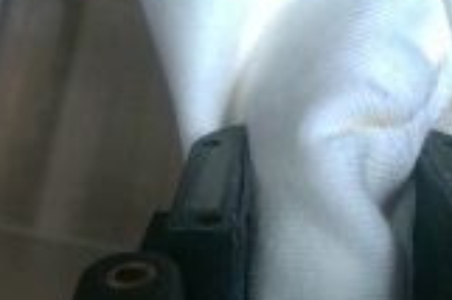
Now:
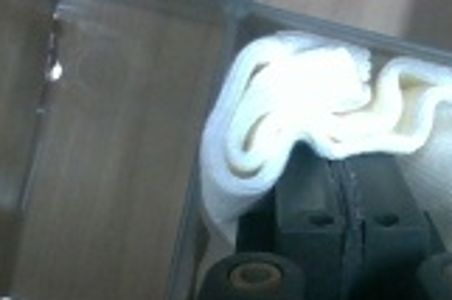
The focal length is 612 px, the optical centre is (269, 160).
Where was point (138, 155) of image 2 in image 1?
[145, 104]
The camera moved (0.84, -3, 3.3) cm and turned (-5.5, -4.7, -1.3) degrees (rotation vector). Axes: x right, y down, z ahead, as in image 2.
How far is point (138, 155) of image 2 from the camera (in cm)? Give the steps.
In image 1: (145, 104)
Lens distortion: small
With the camera's turn undone = (145, 104) rotated by (5.5, 4.7, 1.3) degrees = (197, 43)
Parallax in y = 43 − 155 = -112 px
Pixels from centre = 43 − 160 = -117 px
Depth = (focal length × move down − pixels from centre × move ahead) / parallax = (612 × (-3) − (-117) × 3.3) / (-112) = (-1836 − (-386.1)) / (-112) = -1449.9 / (-112) = 12.9 cm
